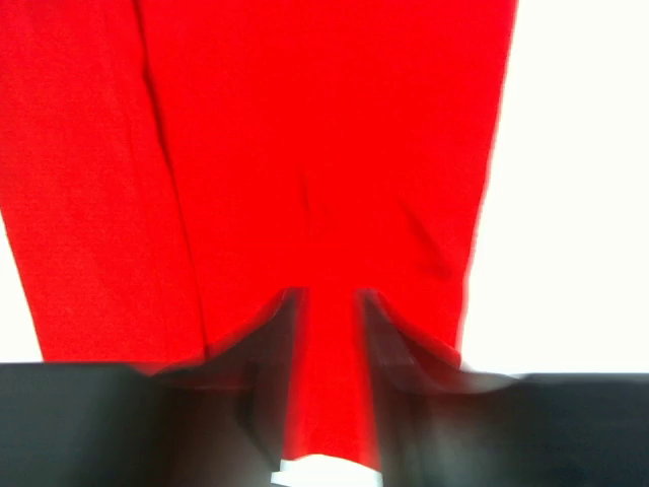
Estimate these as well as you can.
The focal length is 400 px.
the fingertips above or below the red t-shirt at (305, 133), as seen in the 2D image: Below
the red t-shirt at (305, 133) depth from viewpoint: 7.7 inches
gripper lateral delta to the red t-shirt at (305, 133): Left: 0.5 inches
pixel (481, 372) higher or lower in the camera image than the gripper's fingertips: Lower
